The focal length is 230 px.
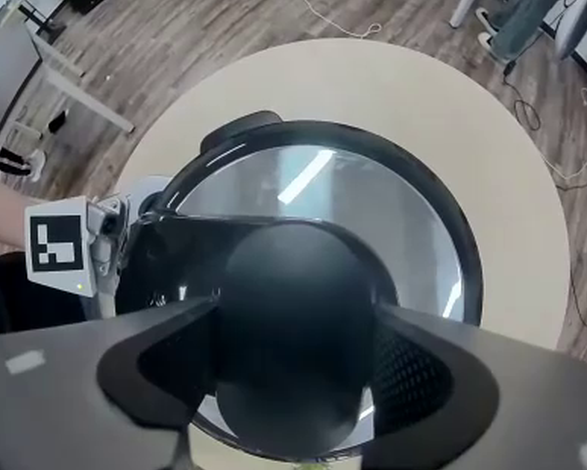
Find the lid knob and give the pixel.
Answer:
[295,325]

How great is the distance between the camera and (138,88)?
1.261m

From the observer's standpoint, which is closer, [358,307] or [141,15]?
[358,307]

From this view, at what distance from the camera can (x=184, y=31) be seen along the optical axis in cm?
123.9

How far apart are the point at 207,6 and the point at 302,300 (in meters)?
2.277

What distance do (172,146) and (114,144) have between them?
4.560 ft

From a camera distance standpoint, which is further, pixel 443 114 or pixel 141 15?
pixel 141 15

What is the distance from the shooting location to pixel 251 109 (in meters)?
0.388

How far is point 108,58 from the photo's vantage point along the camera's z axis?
131.1cm

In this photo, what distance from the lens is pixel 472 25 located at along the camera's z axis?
3.342 ft

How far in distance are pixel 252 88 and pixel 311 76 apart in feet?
0.398

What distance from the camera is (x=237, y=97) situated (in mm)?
391

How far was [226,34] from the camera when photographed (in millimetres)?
1202

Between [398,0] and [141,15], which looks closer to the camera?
[398,0]

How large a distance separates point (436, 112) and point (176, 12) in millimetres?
2257

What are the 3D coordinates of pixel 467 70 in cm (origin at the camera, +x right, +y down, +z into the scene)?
(117.0, -103.3, 103.6)

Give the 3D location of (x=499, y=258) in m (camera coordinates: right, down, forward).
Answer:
(0.378, 0.058, 0.342)

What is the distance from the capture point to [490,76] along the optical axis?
1018mm
